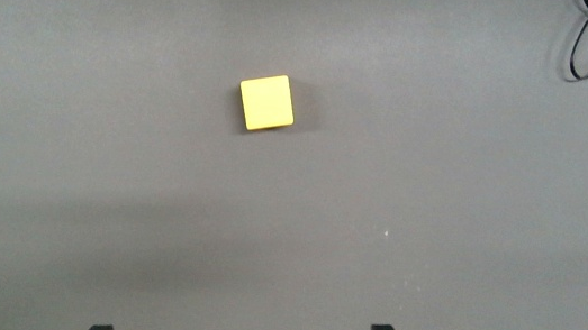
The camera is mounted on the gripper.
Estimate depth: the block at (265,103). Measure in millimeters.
about 454 mm
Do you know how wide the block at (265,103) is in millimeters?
about 53 mm
